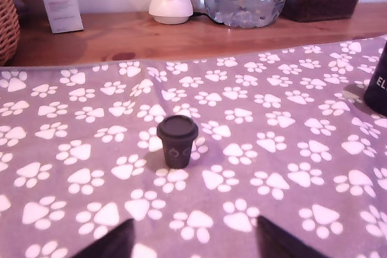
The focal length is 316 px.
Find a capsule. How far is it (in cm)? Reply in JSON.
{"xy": [177, 141], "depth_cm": 25.9}
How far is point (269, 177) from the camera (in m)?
0.280
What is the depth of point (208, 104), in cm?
37.1
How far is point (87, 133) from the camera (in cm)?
32.2
